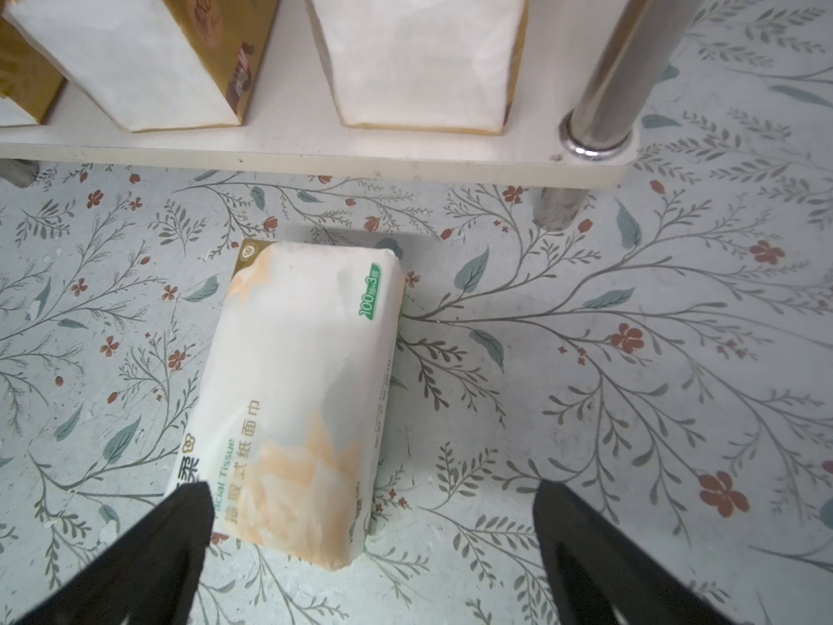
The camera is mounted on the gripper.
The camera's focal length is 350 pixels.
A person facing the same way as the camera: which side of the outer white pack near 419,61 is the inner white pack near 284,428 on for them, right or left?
Left.
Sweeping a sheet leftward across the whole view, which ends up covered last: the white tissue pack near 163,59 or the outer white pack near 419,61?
The white tissue pack.
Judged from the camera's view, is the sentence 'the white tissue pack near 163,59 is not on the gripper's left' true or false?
False.
